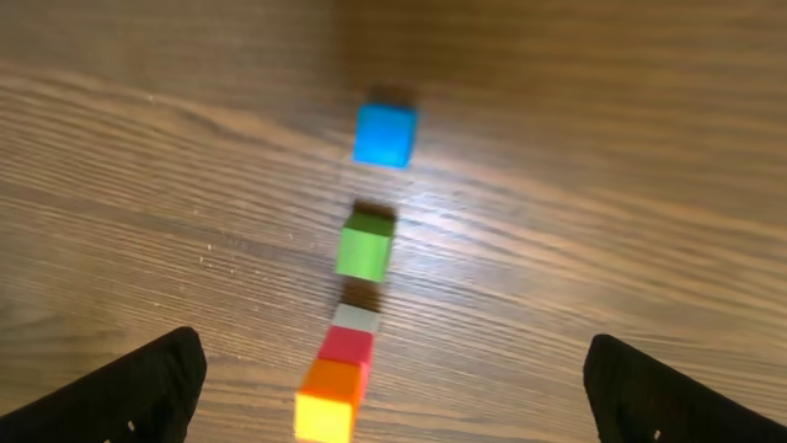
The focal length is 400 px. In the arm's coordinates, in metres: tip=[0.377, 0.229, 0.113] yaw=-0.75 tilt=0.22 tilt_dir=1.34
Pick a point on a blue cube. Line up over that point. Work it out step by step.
Blue cube: pixel (384, 134)
Spot straight below the gripper: (422, 209)
Gap right in the picture ≈ -0.019 m
Gap up in the picture ≈ 0.042 m
Picture right, in the arm's axes = (cos(yaw), sin(yaw)) = (cos(-0.75), sin(-0.75)) = (0.732, -0.682)
Picture up, in the arm's axes = (-sin(yaw), cos(yaw)) = (0.682, 0.732)
Move = gap right × picture right + gap up × picture up = -0.019 × (0.732, -0.682) + 0.042 × (0.682, 0.732) = (0.015, 0.044) m
Target = tip + move = (0.377, 0.229) + (0.015, 0.044) = (0.392, 0.273) m
Distance to move = √(0.015² + 0.044²) = 0.046 m
Lined up to begin with (within 0.02 m)? 0.046 ≥ 0.02, so no
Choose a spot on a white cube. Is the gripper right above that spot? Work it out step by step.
White cube: pixel (357, 318)
Spot straight below the gripper: (422, 209)
Gap right in the picture ≈ -0.036 m
Gap up in the picture ≈ -0.067 m
Picture right, in the arm's axes = (cos(yaw), sin(yaw)) = (cos(-0.75), sin(-0.75)) = (0.732, -0.682)
Picture up, in the arm's axes = (-sin(yaw), cos(yaw)) = (0.682, 0.732)
Move = gap right × picture right + gap up × picture up = -0.036 × (0.732, -0.682) + (-0.067) × (0.682, 0.732) = (-0.072, -0.024) m
Target = tip + move = (0.377, 0.229) + (-0.072, -0.024) = (0.305, 0.205) m
Distance to move = √((-0.072)² + (-0.024)²) = 0.076 m
Lined up (within 0.02 m)? 0.076 ≥ 0.02, so no
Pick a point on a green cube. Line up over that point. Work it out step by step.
Green cube: pixel (364, 245)
Spot straight below the gripper: (422, 209)
Gap right in the picture ≈ -0.028 m
Gap up in the picture ≈ -0.014 m
Picture right, in the arm's axes = (cos(yaw), sin(yaw)) = (cos(-0.75), sin(-0.75)) = (0.732, -0.682)
Picture up, in the arm's axes = (-sin(yaw), cos(yaw)) = (0.682, 0.732)
Move = gap right × picture right + gap up × picture up = -0.028 × (0.732, -0.682) + (-0.014) × (0.682, 0.732) = (-0.030, 0.009) m
Target = tip + move = (0.377, 0.229) + (-0.030, 0.009) = (0.347, 0.238) m
Distance to move = √((-0.030)² + 0.009²) = 0.031 m
Lined up to begin with (within 0.02 m)? 0.031 ≥ 0.02, so no
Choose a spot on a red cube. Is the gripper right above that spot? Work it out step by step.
Red cube: pixel (347, 346)
Spot straight below the gripper: (422, 209)
Gap right in the picture ≈ -0.035 m
Gap up in the picture ≈ -0.065 m
Picture right, in the arm's axes = (cos(yaw), sin(yaw)) = (cos(-0.75), sin(-0.75)) = (0.732, -0.682)
Picture up, in the arm's axes = (-sin(yaw), cos(yaw)) = (0.682, 0.732)
Move = gap right × picture right + gap up × picture up = -0.035 × (0.732, -0.682) + (-0.065) × (0.682, 0.732) = (-0.070, -0.024) m
Target = tip + move = (0.377, 0.229) + (-0.070, -0.024) = (0.307, 0.205) m
Distance to move = √((-0.070)² + (-0.024)²) = 0.074 m
Lined up (within 0.02 m)? 0.074 ≥ 0.02, so no
